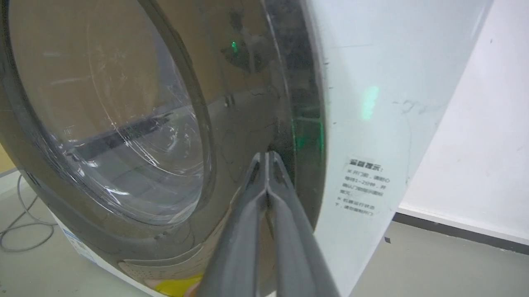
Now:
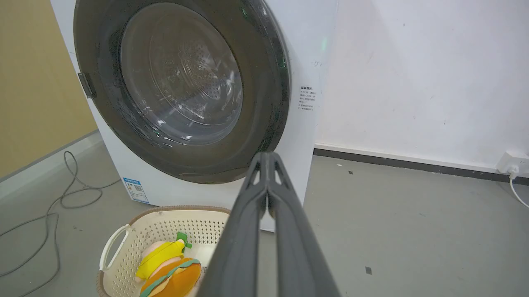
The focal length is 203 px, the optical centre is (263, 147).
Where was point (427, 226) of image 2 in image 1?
out of view
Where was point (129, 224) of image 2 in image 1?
out of view
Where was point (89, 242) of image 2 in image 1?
out of view
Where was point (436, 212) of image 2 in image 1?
out of view
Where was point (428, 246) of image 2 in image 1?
out of view
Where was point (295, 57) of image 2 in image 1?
[347, 84]
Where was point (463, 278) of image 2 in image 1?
out of view
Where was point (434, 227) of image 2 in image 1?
out of view
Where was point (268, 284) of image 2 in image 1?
out of view
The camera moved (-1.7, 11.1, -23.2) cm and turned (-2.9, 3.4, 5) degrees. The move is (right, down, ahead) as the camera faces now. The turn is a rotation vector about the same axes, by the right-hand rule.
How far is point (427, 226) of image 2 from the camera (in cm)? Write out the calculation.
Same point in image 1: out of view, so can't triangulate
Depth ≈ 68.6 cm
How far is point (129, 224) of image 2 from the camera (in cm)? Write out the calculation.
Same point in image 1: out of view, so can't triangulate
Depth ≈ 50.5 cm
